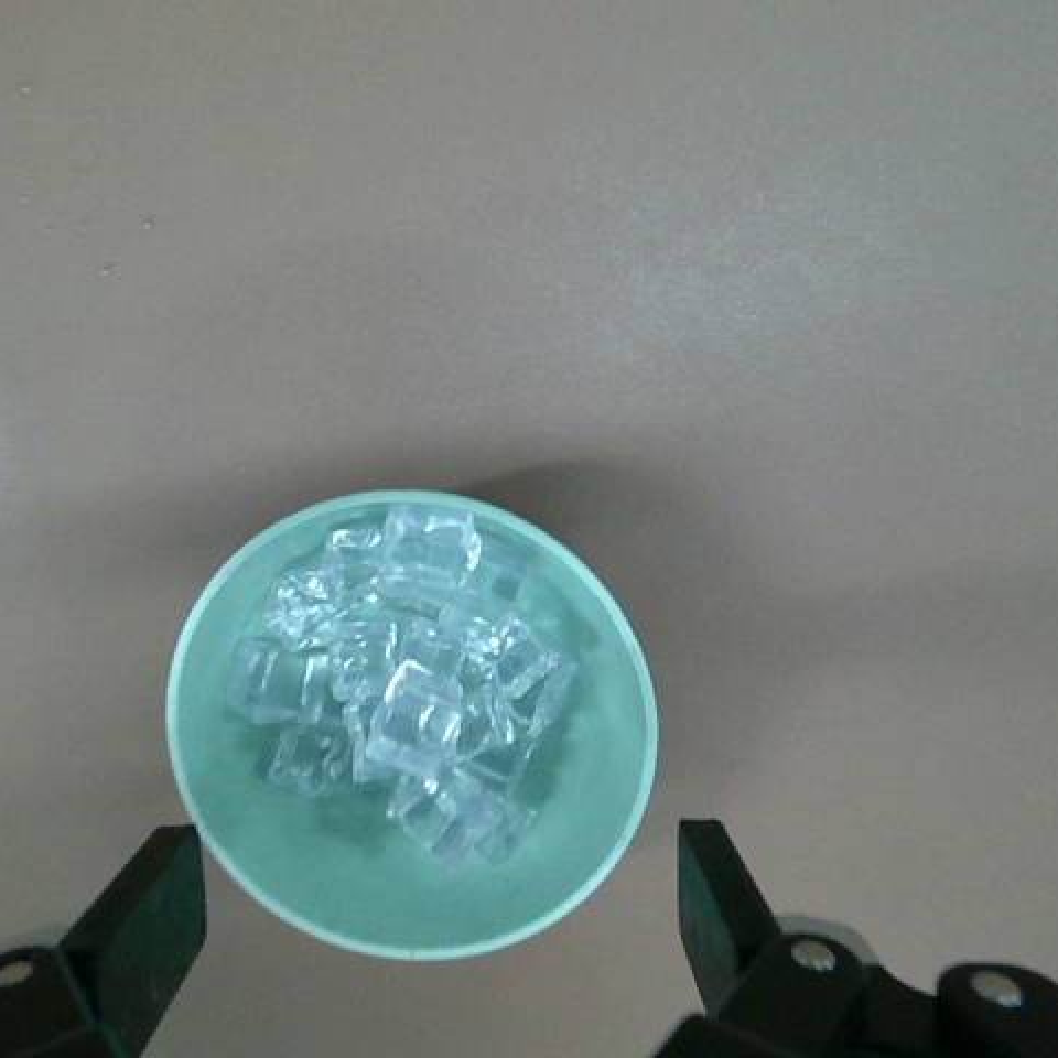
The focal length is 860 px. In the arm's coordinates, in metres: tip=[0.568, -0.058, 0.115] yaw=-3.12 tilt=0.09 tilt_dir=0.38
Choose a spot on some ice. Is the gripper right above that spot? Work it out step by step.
Ice: at (415, 721)
Going straight down, the gripper lands at: (483, 688)
Gap right in the image ~ -0.021 m
Gap up in the image ~ -0.012 m
Image right, in the arm's axes = (cos(yaw), sin(yaw)) = (cos(-3.12), sin(-3.12)) = (-1.000, -0.022)
Image up, in the arm's axes = (-sin(yaw), cos(yaw)) = (0.022, -1.000)
Move = gap right * image right + gap up * image up = -0.021 * (-1.000, -0.022) + (-0.012) * (0.022, -1.000) = (0.021, 0.012) m
Goal = tip + move = (0.568, -0.058) + (0.021, 0.012) = (0.589, -0.046) m
Length of the move = sqrt(0.021**2 + 0.012**2) = 0.024 m
Lined up (within 0.02 m)? 0.024 >= 0.02, so no
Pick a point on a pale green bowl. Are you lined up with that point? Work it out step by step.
Pale green bowl: at (327, 865)
Going straight down, the gripper lands at: (483, 688)
Gap right in the image ~ -0.049 m
Gap up in the image ~ -0.056 m
Image right, in the arm's axes = (cos(yaw), sin(yaw)) = (cos(-3.12), sin(-3.12)) = (-1.000, -0.022)
Image up, in the arm's axes = (-sin(yaw), cos(yaw)) = (0.022, -1.000)
Move = gap right * image right + gap up * image up = -0.049 * (-1.000, -0.022) + (-0.056) * (0.022, -1.000) = (0.048, 0.057) m
Goal = tip + move = (0.568, -0.058) + (0.048, 0.057) = (0.616, -0.001) m
Length of the move = sqrt(0.048**2 + 0.057**2) = 0.075 m
Lined up (within 0.02 m)? 0.075 >= 0.02, so no
